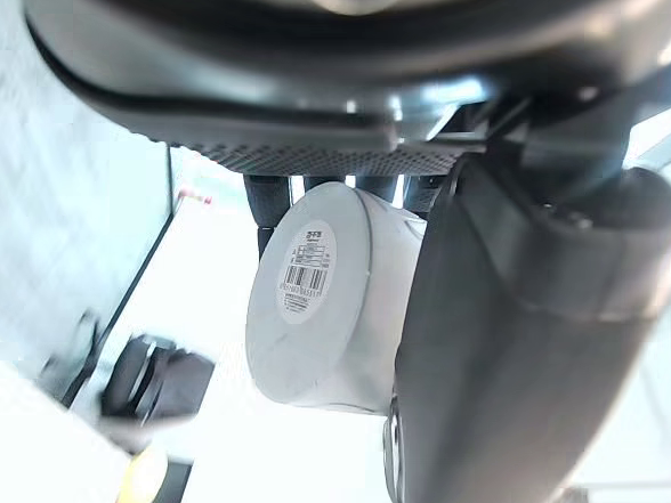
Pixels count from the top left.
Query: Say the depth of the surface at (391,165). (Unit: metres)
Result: 0.081 metres
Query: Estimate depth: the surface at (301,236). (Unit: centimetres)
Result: 10.7 centimetres
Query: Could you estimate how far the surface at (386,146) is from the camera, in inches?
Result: 2.3 inches
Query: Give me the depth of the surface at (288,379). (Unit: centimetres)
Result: 8.9 centimetres
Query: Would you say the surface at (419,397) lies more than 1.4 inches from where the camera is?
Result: Yes
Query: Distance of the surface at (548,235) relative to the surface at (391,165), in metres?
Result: 0.046 metres
